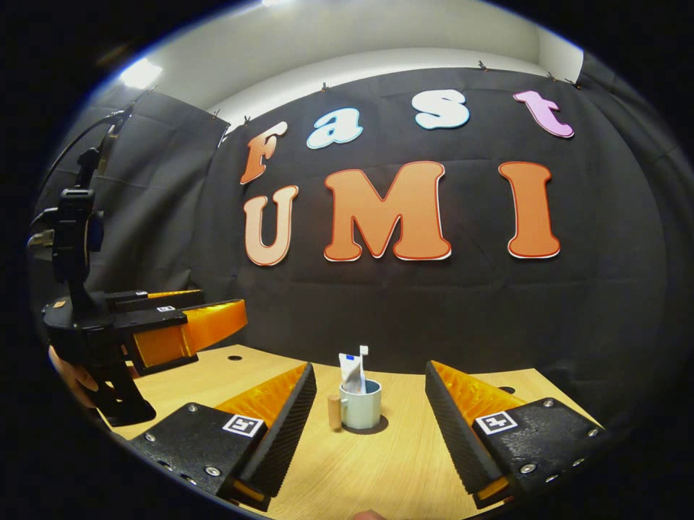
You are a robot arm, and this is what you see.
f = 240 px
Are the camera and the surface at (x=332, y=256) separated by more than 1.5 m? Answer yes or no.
no
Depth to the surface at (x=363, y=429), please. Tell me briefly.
0.326 m from the camera.
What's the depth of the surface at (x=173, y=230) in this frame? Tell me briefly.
Approximately 0.815 m.
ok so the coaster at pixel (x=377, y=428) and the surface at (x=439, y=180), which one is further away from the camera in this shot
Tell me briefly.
It would be the surface at (x=439, y=180).
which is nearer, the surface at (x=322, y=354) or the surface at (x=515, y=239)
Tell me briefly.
The surface at (x=515, y=239) is closest.
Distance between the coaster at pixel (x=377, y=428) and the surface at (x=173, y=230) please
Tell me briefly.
They're about 1.095 m apart.
